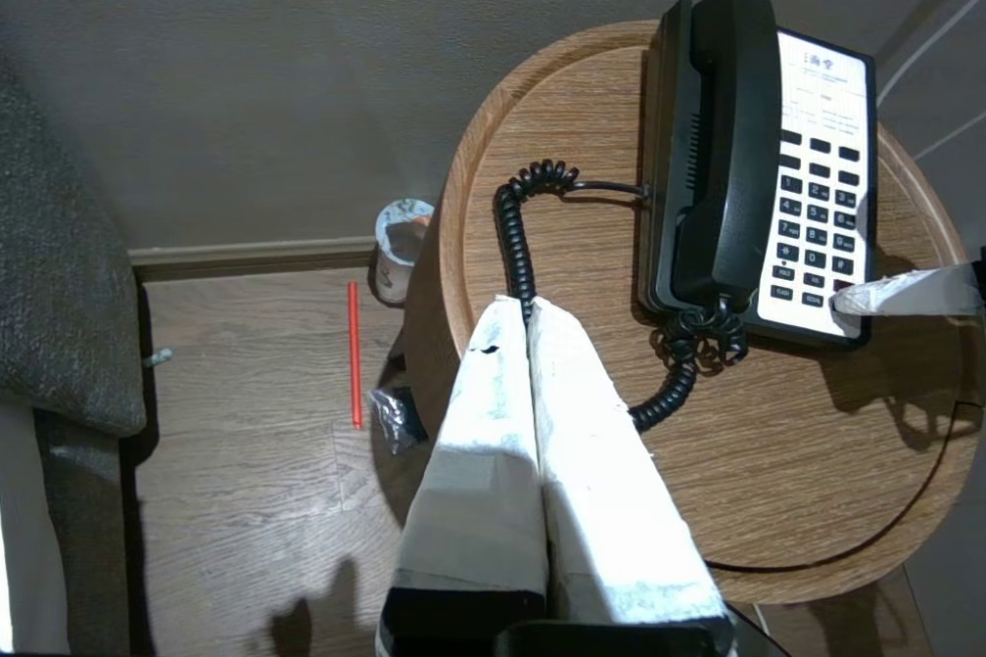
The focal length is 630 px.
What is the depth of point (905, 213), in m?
0.476
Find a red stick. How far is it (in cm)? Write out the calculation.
Position in the image: (352, 292)
Opposite edges: (352, 281), (357, 428)
Span in the image = √((357 − 352)² + (428 − 281)²) = 147 px
True span ≈ 23.8 cm
Depth = focal length × true span ÷ span in the image = 630 × 23.8 ÷ 147 = 102.0 cm
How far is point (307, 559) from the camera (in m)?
0.884
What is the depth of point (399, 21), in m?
0.538
